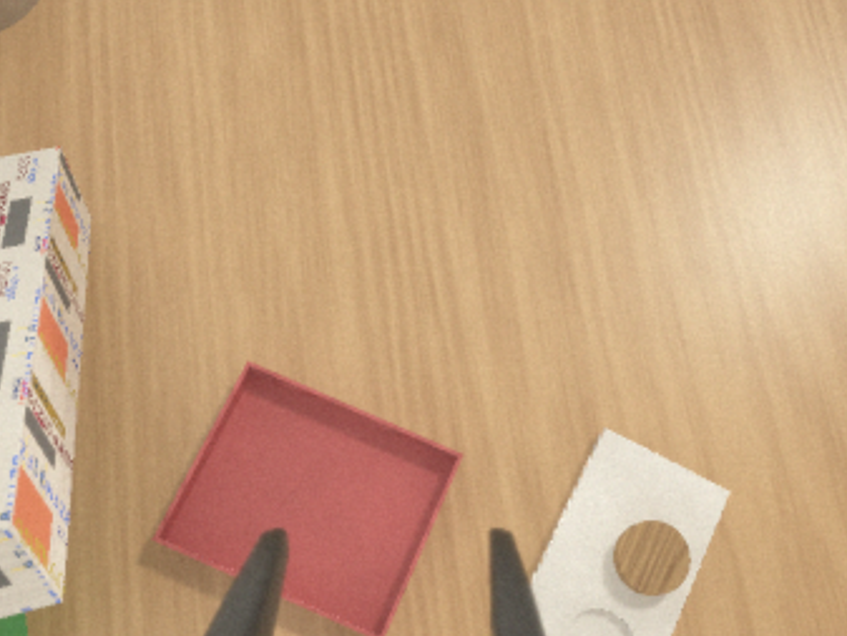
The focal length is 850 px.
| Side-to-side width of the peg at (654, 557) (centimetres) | 3.0 |
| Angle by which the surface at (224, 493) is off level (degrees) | 0 |
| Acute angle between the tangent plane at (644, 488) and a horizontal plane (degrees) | 0 |
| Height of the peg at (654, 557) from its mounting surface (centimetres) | 0.8 |
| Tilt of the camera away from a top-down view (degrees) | 20 |
